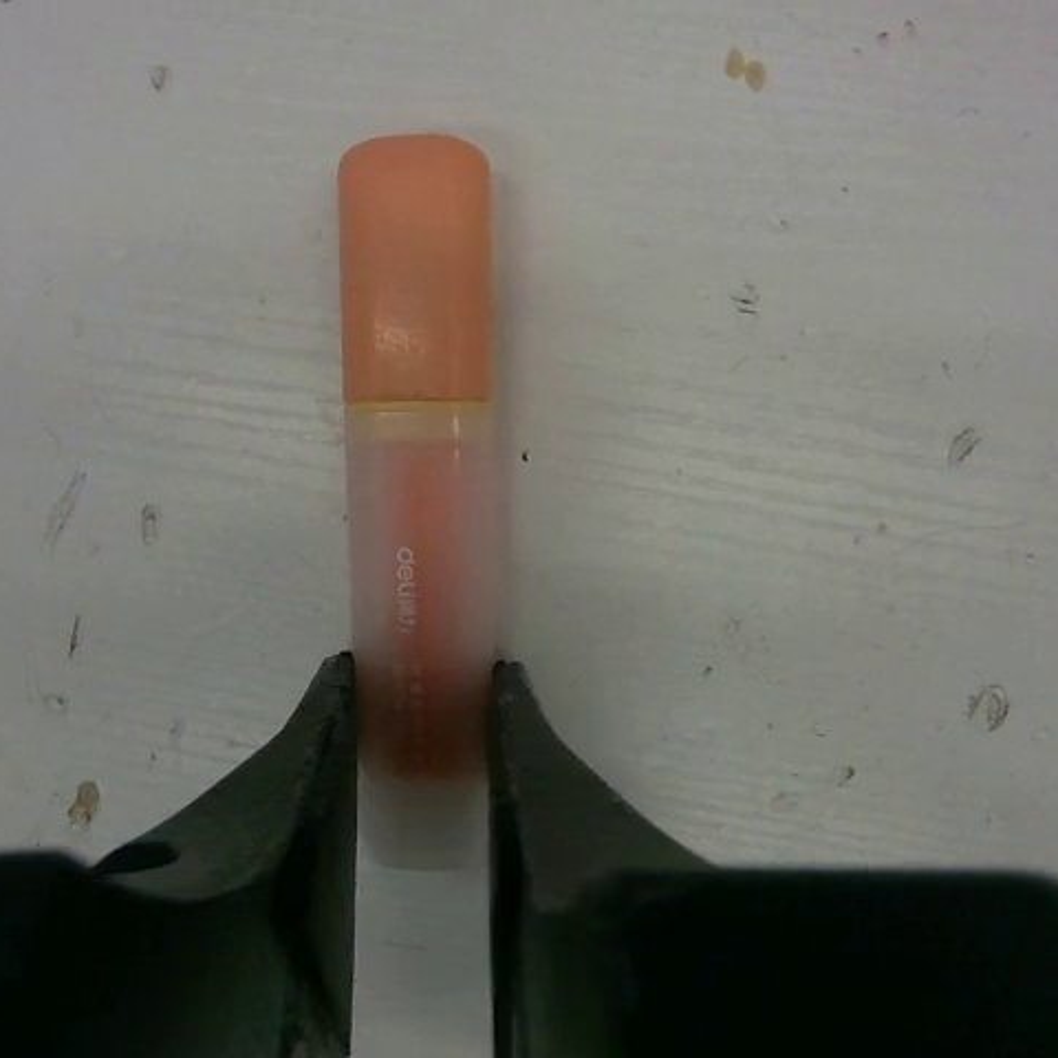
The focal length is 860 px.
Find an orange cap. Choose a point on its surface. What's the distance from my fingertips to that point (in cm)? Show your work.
Where the fingertips would meet: at (446, 678), depth: about 14.8 cm
Orange cap: at (415, 192), depth: about 12.8 cm
Forward = object depth - fingertip depth = 12.8 - 14.8 = -2.0 cm
Right of the fingertips: about -0.4 cm
Down from the fingertips: about -7.6 cm
Distance = sqrt(forward^2 + right^2 + down^2) = sqrt((-2.0)^2 + (-0.4)^2 + (-7.6)^2) = 7.9 cm
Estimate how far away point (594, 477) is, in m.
0.15
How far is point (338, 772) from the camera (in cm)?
10.3
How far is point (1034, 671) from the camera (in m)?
0.15
